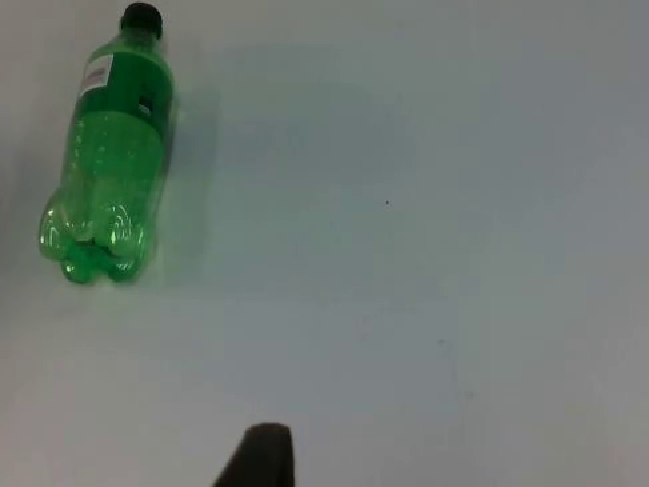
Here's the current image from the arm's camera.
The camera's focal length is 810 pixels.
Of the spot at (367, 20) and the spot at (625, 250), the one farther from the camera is the spot at (367, 20).
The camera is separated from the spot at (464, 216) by 0.518m.
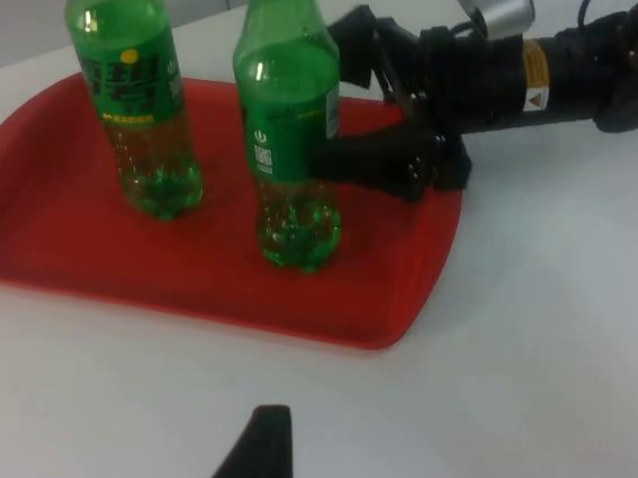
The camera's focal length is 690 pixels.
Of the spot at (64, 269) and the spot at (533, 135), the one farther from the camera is the spot at (533, 135).
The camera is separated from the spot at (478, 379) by 0.444m.
